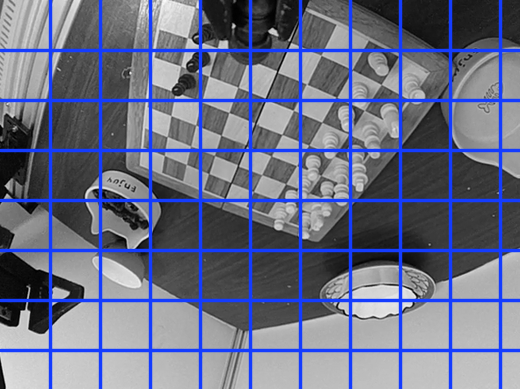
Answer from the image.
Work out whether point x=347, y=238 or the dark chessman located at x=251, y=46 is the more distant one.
point x=347, y=238
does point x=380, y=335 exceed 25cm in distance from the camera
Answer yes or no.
Yes.
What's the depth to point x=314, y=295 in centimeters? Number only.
58.4
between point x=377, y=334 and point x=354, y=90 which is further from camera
point x=377, y=334
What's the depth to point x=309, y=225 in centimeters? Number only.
38.7
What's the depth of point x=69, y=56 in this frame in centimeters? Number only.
28.8
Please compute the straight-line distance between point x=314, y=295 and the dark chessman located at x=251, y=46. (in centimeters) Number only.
56.7
